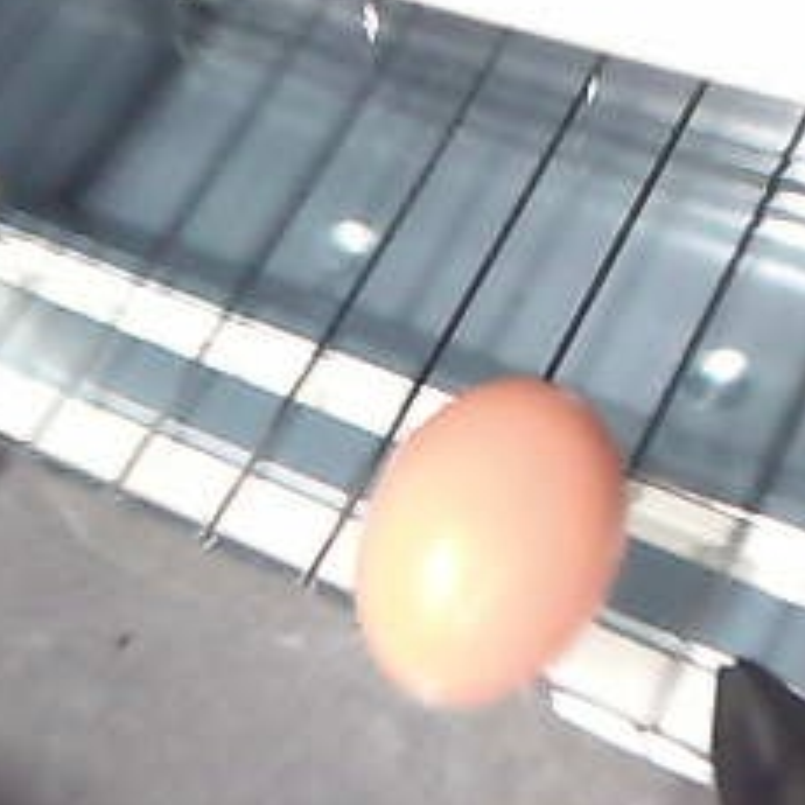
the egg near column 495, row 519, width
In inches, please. That'd be about 2.3 in.
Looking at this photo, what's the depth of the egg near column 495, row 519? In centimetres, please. Looks like 27.7 cm.
